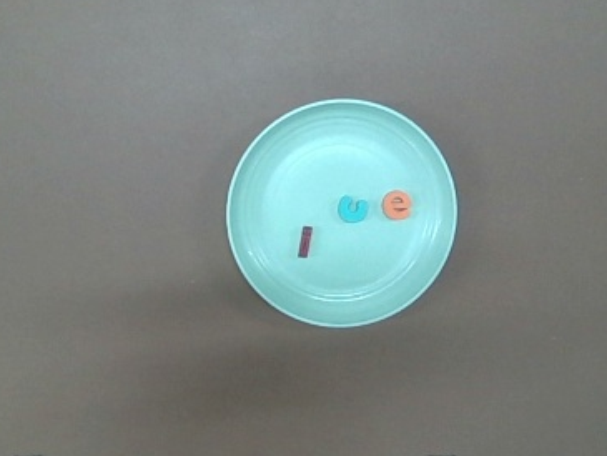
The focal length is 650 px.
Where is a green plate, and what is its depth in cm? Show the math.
Position in the image: (365, 265)
Edge pixels: (227, 213), (456, 213)
Size in the image = 456 − 227 = 229 px
Actual size ≈ 19.6 cm
Depth = focal length × actual size ÷ size in the image = 650 × 19.6 ÷ 229 = 55.6 cm
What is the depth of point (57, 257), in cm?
58.3
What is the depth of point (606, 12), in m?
0.552
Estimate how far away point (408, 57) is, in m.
0.557
